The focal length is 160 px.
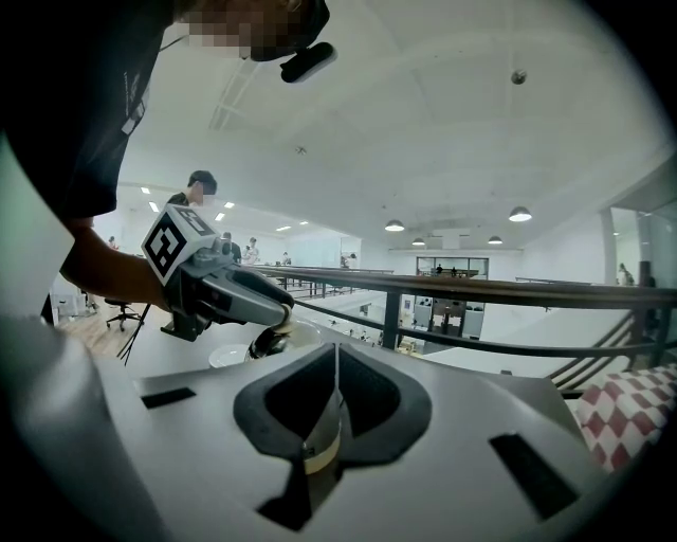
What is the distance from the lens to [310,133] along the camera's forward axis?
2393mm

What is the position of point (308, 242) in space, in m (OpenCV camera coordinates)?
(-1.175, -0.948, 6.023)

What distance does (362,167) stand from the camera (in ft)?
10.844

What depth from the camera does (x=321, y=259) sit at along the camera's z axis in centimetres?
587.4

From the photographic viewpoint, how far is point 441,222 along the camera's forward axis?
520.7cm

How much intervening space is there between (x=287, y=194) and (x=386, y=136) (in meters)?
2.353

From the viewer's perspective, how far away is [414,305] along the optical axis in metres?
7.233

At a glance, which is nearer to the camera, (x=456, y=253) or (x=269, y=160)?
(x=269, y=160)

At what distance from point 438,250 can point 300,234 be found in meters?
5.494

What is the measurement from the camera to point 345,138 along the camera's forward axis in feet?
8.290

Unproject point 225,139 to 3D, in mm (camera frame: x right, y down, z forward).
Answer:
(-1940, -2204, 1950)

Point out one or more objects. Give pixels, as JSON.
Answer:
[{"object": "tea bag", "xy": [315, 450]}]

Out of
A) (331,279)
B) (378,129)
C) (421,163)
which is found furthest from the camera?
(421,163)

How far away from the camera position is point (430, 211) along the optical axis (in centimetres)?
472.2

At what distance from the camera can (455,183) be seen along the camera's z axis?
325.7 cm

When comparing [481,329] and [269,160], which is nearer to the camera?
[269,160]

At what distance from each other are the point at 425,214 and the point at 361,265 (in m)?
2.920

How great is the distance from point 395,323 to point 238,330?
2.248 ft
